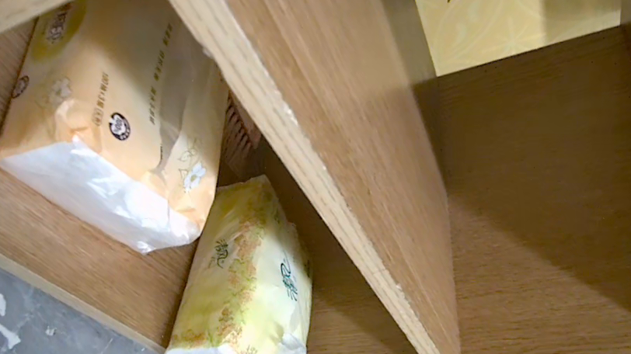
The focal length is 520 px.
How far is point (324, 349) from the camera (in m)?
0.385
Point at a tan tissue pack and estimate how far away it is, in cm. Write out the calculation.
Pixel: (112, 133)
Endpoints: (20, 71), (221, 137)
Span in pixels = √((221 − 20)² + (137 − 71)²) = 212 px
Physical span ≈ 9.7 cm
Distance = focal length × physical span ÷ span in pixels = 520 × 9.7 ÷ 212 = 23.8 cm
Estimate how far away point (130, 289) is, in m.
0.287
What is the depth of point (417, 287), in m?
0.251
